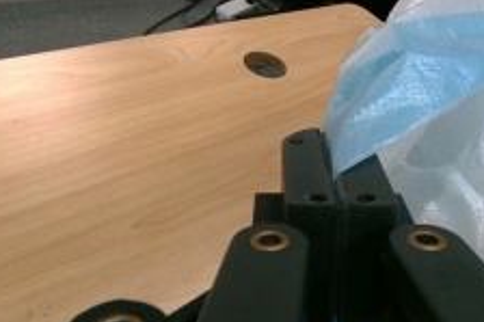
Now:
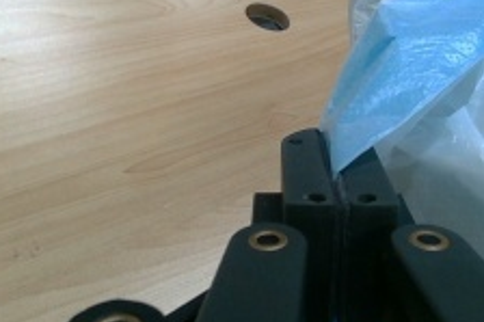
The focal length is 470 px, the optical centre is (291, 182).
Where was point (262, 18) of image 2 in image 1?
[260, 65]
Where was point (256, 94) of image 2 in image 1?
[255, 142]
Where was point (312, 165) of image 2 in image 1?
on the gripper
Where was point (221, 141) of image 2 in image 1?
[223, 191]
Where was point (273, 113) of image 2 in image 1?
[273, 160]
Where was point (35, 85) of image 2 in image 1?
[45, 144]
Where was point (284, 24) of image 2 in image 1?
[281, 71]
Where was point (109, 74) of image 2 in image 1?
[115, 130]
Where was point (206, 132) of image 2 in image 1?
[209, 183]
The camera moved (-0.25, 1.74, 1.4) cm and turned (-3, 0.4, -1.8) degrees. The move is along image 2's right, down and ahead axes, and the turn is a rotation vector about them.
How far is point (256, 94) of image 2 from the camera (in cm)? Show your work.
Match in image 1: (255, 142)
Lens distortion: small
With the camera's turn undone = (255, 142) rotated by (3, -0.4, 1.8) degrees = (253, 116)
Shift in y = 116 - 94 = 22 px
Pixels from centre = 116 - 182 = -66 px
Depth = (focal length · move down - pixels from centre · move ahead) / shift = (470 · 1.74 - (-66) · 1.4) / 22 = (817.8 - (-92.4)) / 22 = 910.2 / 22 = 41.4 cm
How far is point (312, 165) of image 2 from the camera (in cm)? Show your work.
Match in image 1: it moves with the camera, so can't triangulate
Depth ≈ 10.0 cm
